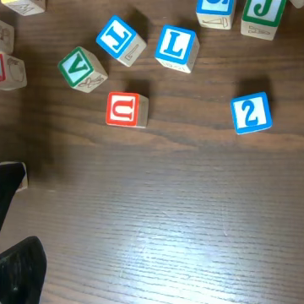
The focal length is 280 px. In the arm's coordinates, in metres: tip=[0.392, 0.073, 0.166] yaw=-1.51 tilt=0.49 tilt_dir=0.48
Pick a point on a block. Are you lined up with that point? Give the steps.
Block: at (0, 71)
Going straight down, the gripper lands at: (212, 190)
Gap right in the picture ~ -0.213 m
Gap up in the picture ~ 0.117 m
Picture right, in the arm's axes = (cos(yaw), sin(yaw)) = (cos(-1.51), sin(-1.51)) = (0.061, -0.998)
Picture up, in the arm's axes = (-sin(yaw), cos(yaw)) = (0.998, 0.061)
Move = gap right * picture right + gap up * picture up = -0.213 * (0.061, -0.998) + 0.117 * (0.998, 0.061) = (0.104, 0.220) m
New position = tip + move = (0.392, 0.073) + (0.104, 0.220) = (0.496, 0.293) m
Length of the move = sqrt(0.104**2 + 0.220**2) = 0.243 m
Lined up (within 0.02 m)? 0.243 >= 0.02, so no
